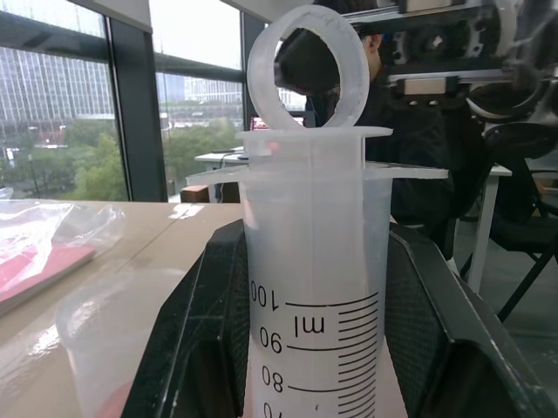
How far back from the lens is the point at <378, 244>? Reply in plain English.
The point at <378, 244> has a depth from the camera of 0.077m.

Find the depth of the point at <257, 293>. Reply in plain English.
The point at <257, 293> sits 0.081m from the camera.

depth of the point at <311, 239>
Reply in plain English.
From the lens, the point at <311, 239> is about 0.072m away.

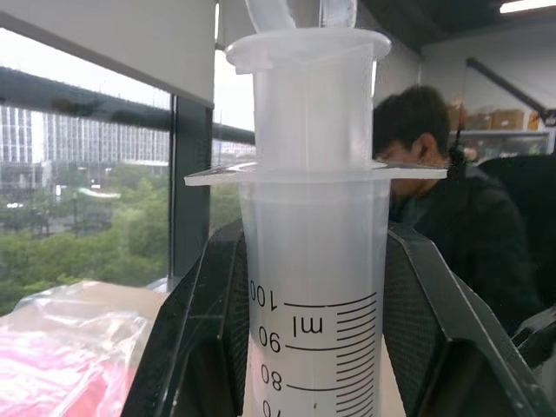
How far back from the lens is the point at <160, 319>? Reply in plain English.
The point at <160, 319> has a depth from the camera of 0.063m.

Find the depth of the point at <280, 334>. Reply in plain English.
The point at <280, 334> sits 0.078m from the camera.

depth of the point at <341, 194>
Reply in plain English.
From the lens, the point at <341, 194> is about 0.071m away.

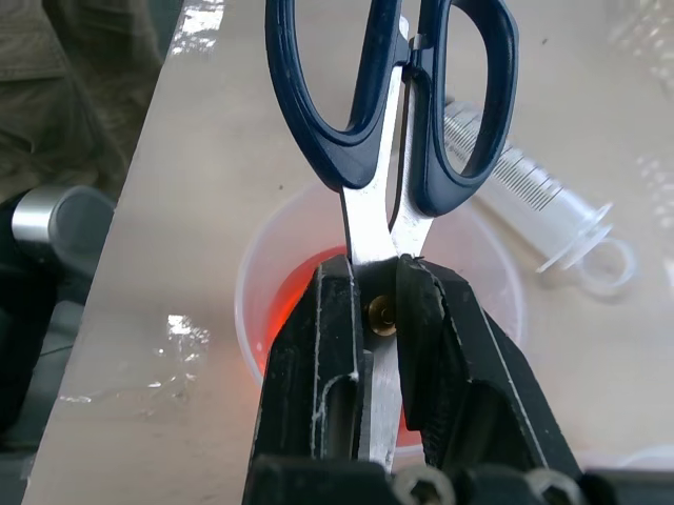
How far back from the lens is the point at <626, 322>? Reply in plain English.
The point at <626, 322> has a depth from the camera of 0.223m.

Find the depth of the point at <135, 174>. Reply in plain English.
The point at <135, 174> sits 0.264m from the camera.

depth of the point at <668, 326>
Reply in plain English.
From the lens, the point at <668, 326> is about 0.220m away.

